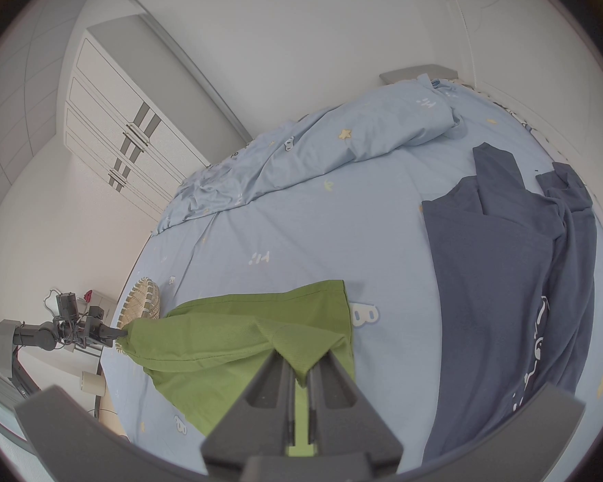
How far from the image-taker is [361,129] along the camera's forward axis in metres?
0.376

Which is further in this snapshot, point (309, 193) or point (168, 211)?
point (168, 211)

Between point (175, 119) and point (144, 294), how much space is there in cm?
108.5

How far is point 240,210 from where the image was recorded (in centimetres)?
53.8

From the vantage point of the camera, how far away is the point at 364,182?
0.352 meters

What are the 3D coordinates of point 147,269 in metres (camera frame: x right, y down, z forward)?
(-0.805, 0.139, 0.738)

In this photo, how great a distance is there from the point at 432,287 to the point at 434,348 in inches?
2.96

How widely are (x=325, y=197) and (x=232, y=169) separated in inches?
17.92

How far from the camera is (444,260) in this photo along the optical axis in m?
0.194

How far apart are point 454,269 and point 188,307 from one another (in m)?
0.527

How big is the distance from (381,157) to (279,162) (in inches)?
10.70

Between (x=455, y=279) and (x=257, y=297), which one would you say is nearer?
(x=455, y=279)

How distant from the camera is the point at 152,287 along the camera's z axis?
17.00 inches

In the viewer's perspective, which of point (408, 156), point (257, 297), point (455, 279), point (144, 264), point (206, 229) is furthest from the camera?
point (144, 264)

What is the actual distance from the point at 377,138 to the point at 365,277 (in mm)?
324

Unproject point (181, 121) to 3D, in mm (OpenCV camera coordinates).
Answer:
(-793, -815, 913)

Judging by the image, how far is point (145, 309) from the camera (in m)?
0.367

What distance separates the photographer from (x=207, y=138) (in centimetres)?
110.3

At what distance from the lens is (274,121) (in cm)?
128.9

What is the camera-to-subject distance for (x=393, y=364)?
0.165 metres

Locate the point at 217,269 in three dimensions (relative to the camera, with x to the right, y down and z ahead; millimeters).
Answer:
(-214, 70, 421)

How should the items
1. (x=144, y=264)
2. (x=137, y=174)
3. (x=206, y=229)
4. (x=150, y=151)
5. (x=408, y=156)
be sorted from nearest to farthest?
(x=408, y=156) → (x=206, y=229) → (x=144, y=264) → (x=150, y=151) → (x=137, y=174)

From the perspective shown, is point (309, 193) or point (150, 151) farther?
point (150, 151)
